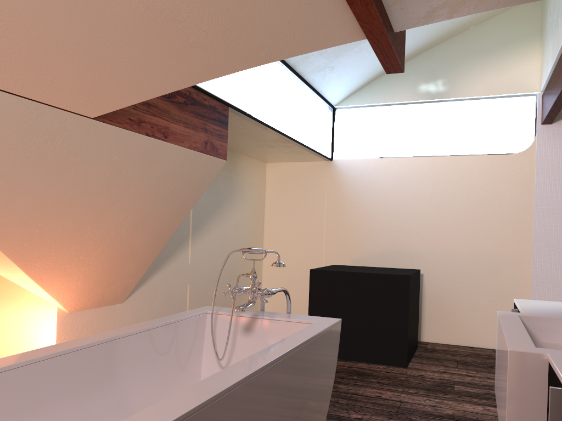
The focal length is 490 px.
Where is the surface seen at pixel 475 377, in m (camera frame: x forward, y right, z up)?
(3.81, 1.52, -1.16)

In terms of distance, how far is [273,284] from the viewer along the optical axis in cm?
567

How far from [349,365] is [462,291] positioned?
1.60 meters

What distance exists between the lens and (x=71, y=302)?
9.70ft

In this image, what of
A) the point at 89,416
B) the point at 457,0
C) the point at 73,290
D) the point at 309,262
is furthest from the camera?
the point at 309,262

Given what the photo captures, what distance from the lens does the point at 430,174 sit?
504 cm

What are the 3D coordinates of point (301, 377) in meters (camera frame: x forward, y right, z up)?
(1.97, 0.08, -0.60)

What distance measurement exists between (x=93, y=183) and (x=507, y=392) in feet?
6.50

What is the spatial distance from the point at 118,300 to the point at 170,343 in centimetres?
122

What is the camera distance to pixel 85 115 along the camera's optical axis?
6.66ft

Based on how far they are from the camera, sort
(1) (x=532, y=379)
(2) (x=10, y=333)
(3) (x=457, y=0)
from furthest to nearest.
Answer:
(2) (x=10, y=333)
(3) (x=457, y=0)
(1) (x=532, y=379)

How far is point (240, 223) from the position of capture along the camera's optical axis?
5145mm

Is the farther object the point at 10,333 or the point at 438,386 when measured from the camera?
the point at 438,386

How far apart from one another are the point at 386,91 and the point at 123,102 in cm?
379

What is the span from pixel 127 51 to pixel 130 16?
0.58 feet

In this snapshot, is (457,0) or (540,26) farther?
(540,26)

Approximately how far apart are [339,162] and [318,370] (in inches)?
139

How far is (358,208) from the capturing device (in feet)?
17.4

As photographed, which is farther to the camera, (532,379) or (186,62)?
(186,62)

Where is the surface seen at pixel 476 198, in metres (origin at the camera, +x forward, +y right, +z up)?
(4.86, 1.96, 0.31)

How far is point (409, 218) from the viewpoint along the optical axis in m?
5.10

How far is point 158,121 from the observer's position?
8.21ft

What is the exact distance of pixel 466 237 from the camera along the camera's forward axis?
16.0ft
